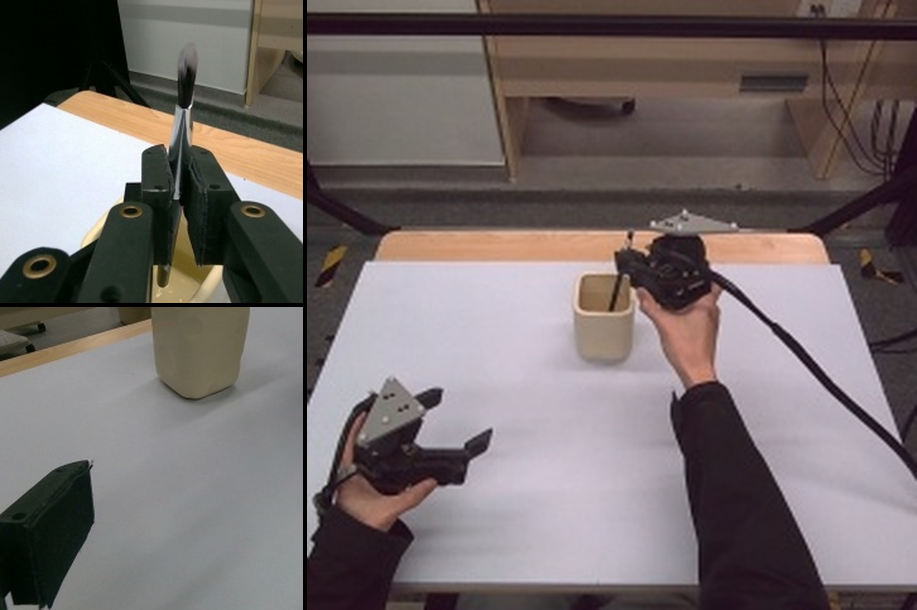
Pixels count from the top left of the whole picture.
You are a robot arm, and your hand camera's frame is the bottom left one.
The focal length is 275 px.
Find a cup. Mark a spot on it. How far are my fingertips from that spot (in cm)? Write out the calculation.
Where the fingertips would meet: at (199, 476), depth ≈ 11.4 cm
Cup: at (200, 347), depth ≈ 25.9 cm
Ahead = object depth − fingertip depth = 25.9 − 11.4 = 14.5 cm
Right of the fingertips ≈ 1.3 cm
Down from the fingertips ≈ -11.2 cm
Distance = √(ahead² + right² + down²) = √(14.5² + 1.3² + (-11.2)²) = 18.4 cm
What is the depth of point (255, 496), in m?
0.219
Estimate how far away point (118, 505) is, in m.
0.215
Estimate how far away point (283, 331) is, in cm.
44.0
